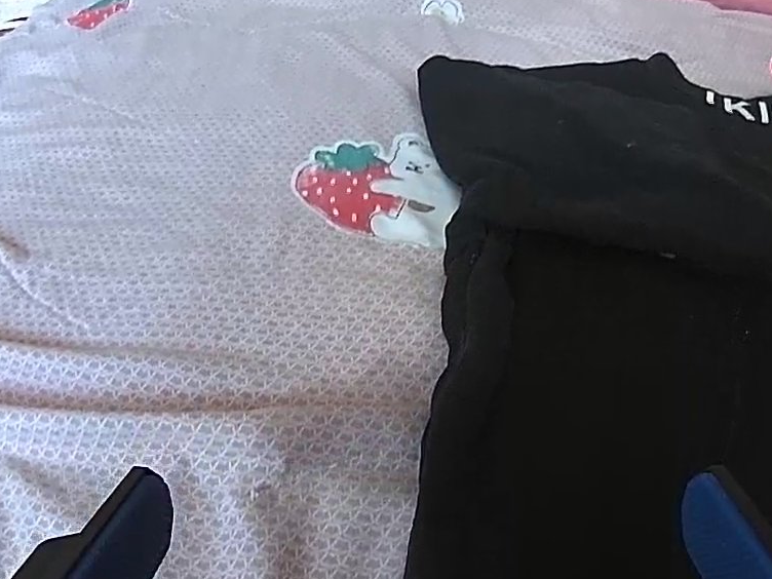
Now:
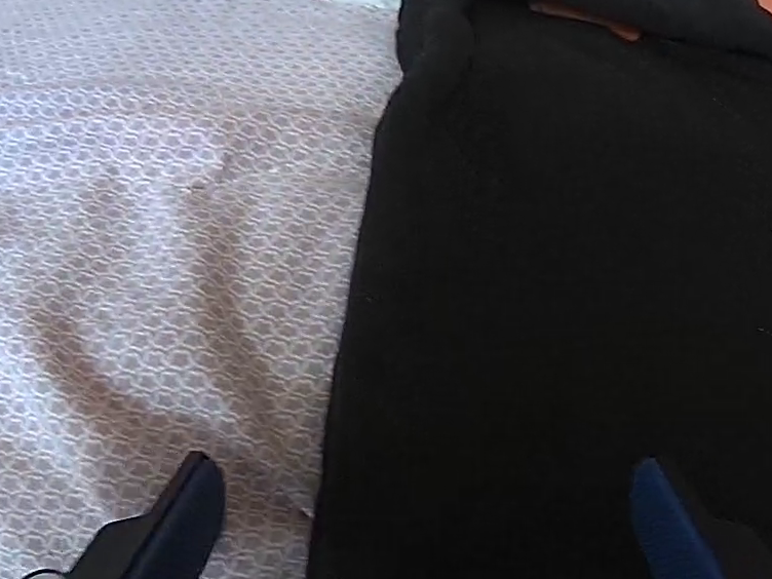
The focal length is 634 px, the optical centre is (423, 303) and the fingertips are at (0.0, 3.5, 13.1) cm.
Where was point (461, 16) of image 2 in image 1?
[502, 282]
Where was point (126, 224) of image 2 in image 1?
[202, 518]
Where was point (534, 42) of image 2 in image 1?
[572, 302]
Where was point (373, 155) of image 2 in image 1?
[422, 453]
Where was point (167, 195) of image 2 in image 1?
[237, 496]
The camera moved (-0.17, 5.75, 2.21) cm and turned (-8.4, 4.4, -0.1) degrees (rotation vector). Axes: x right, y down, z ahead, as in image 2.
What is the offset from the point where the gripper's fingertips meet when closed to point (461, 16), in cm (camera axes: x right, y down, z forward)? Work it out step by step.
In image 1: (502, 282)
Lens distortion: too large to triangulate
Depth by eye ≈ 20.0 cm
Right of the camera ≈ 1.3 cm
Down from the camera ≈ -9.7 cm
From the fingertips = (right, down, depth) − fingertips = (1.3, -9.7, 20.0) − (0.0, 3.5, 13.1) = (1.3, -13.2, 6.9) cm
Between the fingers? no
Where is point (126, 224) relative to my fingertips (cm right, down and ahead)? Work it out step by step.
In image 1: (202, 518)
Lens distortion: too large to triangulate
Depth by eye ≈ 14.5 cm
Right of the camera ≈ -7.4 cm
Down from the camera ≈ -2.0 cm
From the fingertips = (right, down, depth) − fingertips = (-7.4, -2.0, 14.5) − (0.0, 3.5, 13.1) = (-7.4, -5.5, 1.4) cm
Between the fingers? no
